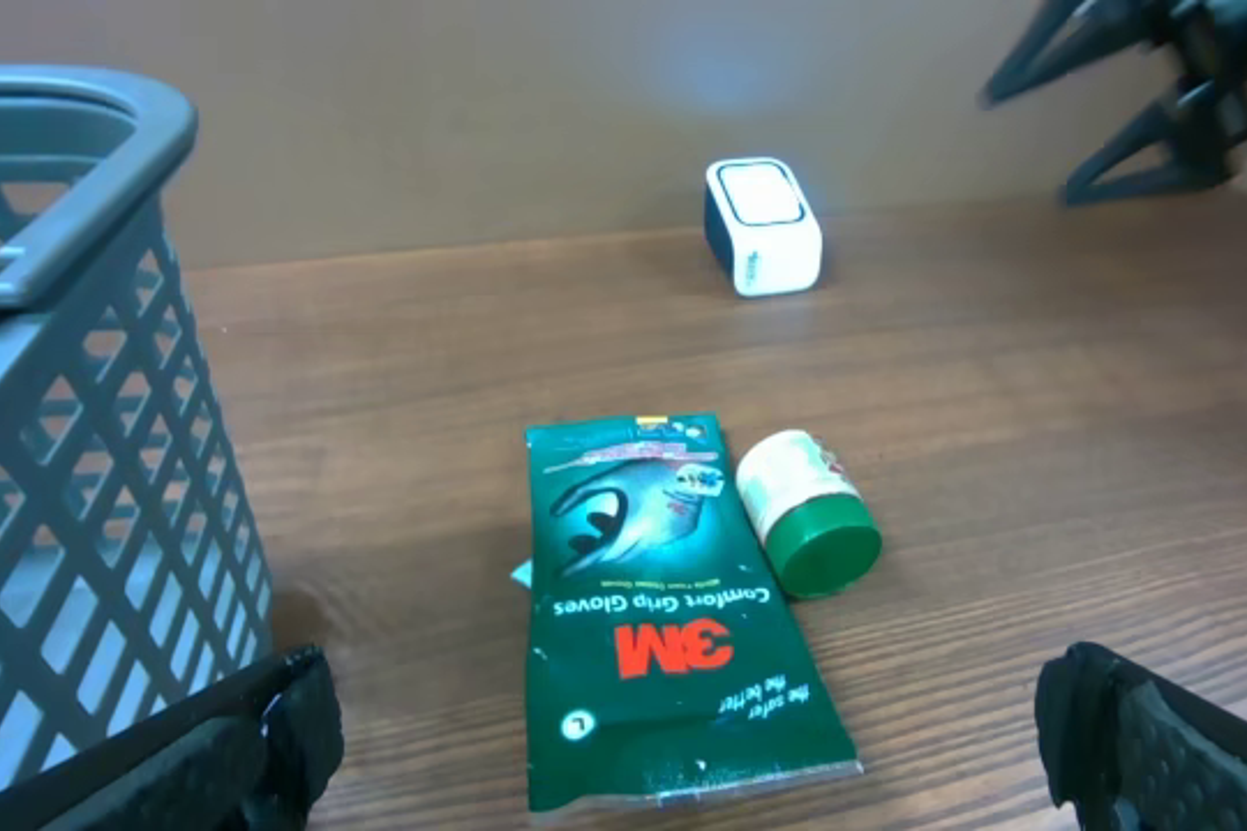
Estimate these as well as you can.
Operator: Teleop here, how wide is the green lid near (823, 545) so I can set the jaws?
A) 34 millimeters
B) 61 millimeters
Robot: B
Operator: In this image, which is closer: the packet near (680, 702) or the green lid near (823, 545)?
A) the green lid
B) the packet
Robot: B
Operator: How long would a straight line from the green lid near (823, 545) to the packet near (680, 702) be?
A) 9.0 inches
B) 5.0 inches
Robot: B
